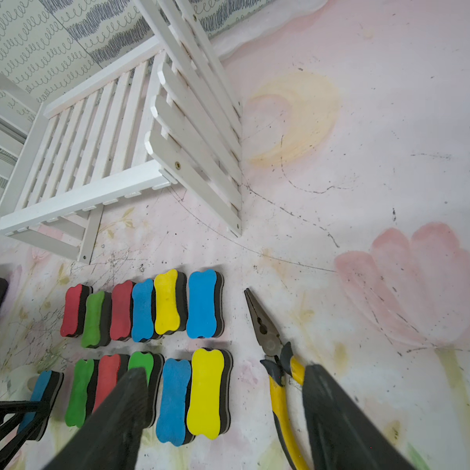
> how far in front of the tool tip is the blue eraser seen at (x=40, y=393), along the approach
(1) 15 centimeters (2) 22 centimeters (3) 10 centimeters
1
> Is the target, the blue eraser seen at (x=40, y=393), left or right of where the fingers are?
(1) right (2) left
2
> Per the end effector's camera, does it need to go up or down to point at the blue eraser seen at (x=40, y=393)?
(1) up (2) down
2
